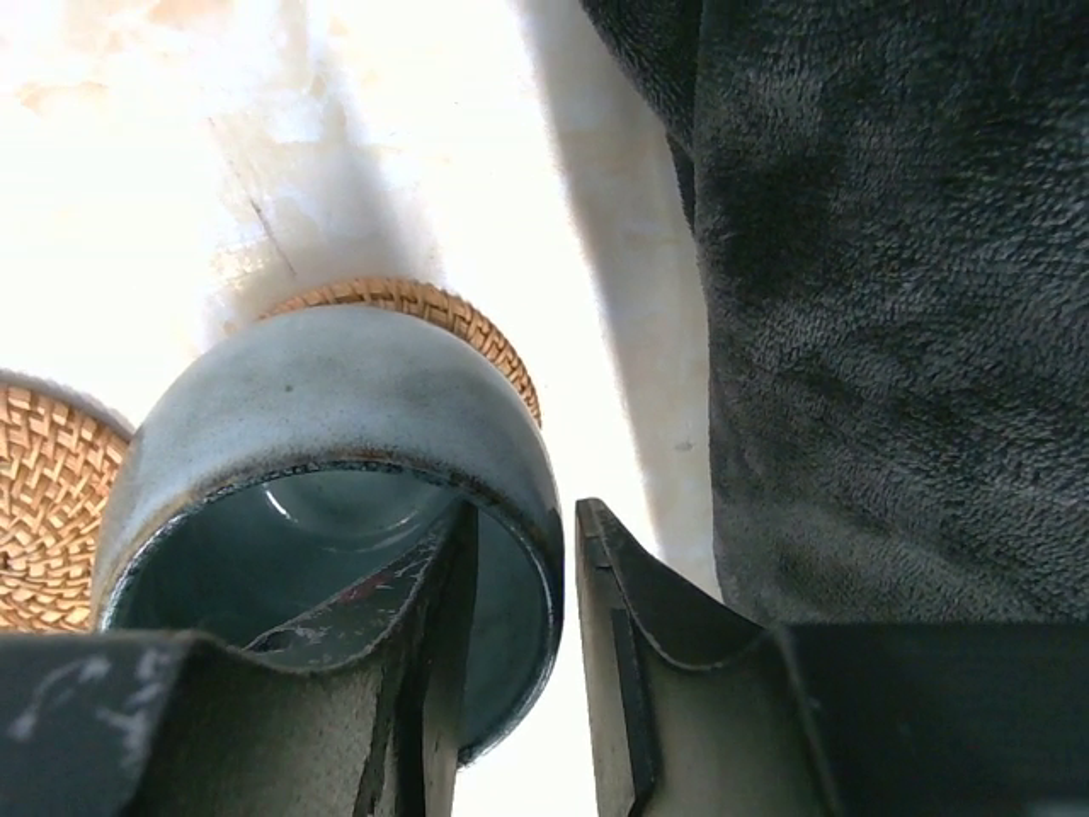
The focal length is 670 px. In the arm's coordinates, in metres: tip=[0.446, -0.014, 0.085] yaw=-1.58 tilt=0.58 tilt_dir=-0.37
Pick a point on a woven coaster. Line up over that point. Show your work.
Woven coaster: at (62, 455)
Going straight down, the gripper lands at: (527, 504)
Error right in the image ≈ -0.116 m
Error up in the image ≈ -0.003 m
Image right, in the arm's axes = (cos(yaw), sin(yaw)) = (cos(-1.58), sin(-1.58)) = (-0.009, -1.000)
Image up, in the arm's axes = (-sin(yaw), cos(yaw)) = (1.000, -0.009)
Move = error right · image right + error up · image up = -0.116 · (-0.009, -1.000) + (-0.003) · (1.000, -0.009) = (-0.002, 0.116) m
Goal = tip + move = (0.446, -0.014) + (-0.002, 0.116) = (0.444, 0.102) m
Distance to move = √((-0.002)² + 0.116²) = 0.116 m
Already lined up (within 0.02 m)? 0.116 ≥ 0.02, so no
